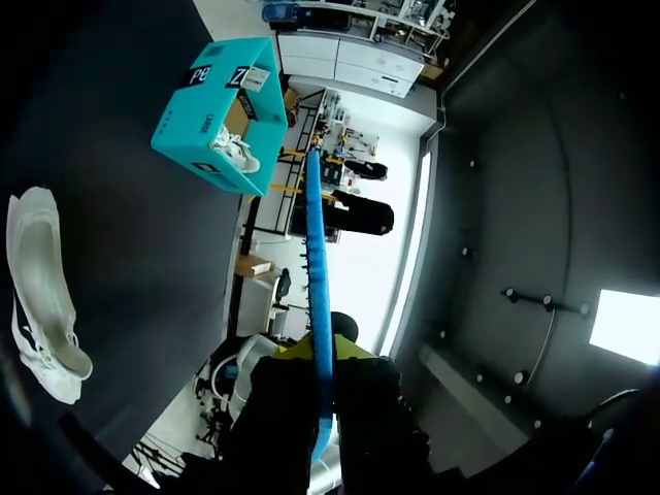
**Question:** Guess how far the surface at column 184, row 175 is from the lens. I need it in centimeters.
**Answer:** 41.4 cm.

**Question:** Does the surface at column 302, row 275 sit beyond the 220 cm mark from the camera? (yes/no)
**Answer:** Yes.

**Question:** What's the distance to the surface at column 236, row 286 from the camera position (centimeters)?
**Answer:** 311.3 cm.

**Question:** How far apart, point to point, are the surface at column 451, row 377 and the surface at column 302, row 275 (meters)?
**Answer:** 2.533 m.

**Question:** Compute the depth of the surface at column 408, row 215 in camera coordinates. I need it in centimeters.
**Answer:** 337.5 cm.

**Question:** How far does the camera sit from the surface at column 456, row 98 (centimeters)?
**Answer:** 250.8 cm.

